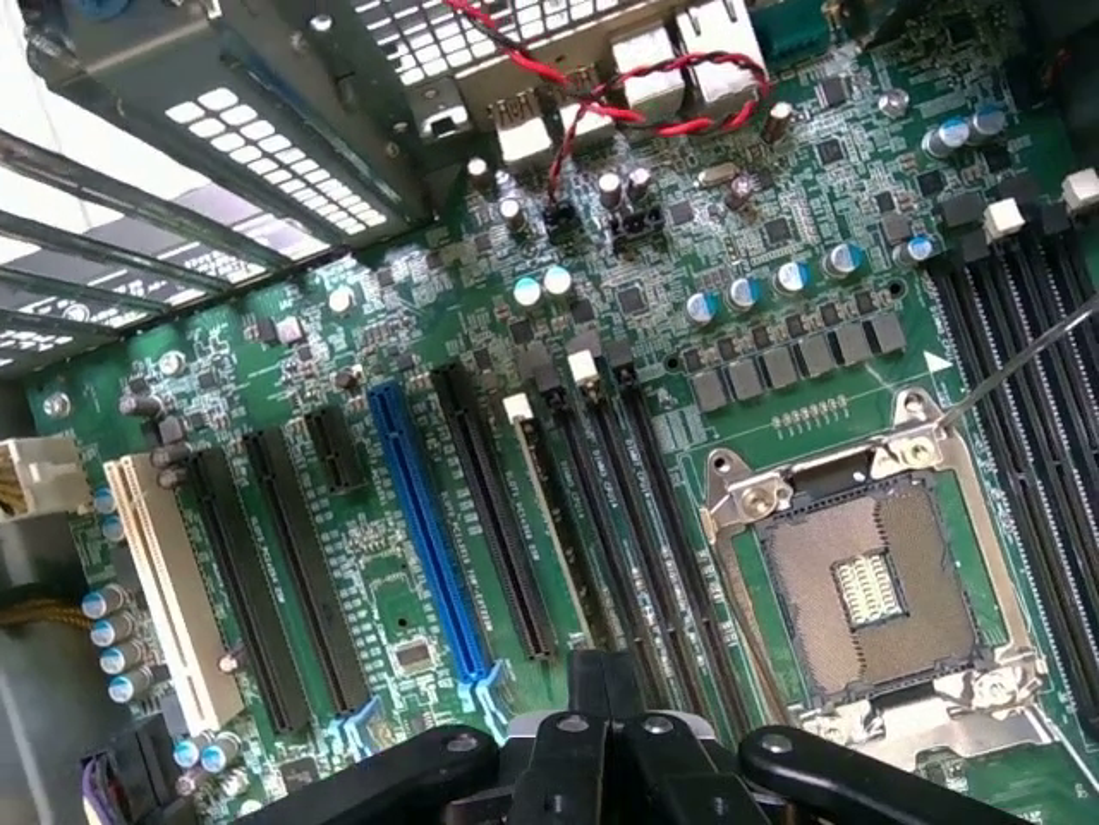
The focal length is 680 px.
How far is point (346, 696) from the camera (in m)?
0.200
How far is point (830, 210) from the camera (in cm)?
19.3
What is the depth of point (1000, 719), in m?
0.183
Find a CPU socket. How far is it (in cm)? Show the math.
Pixel: (868, 593)
Edge pixels: (744, 642), (1003, 555)
Span in pixels = sqrt((1003 - 744)^2 + (642 - 555)^2) = 273 px
Real span: about 7.7 cm
Distance from the camera = focal length * real span / span in pixels = 680 * 7.7 / 273 = 19.2 cm
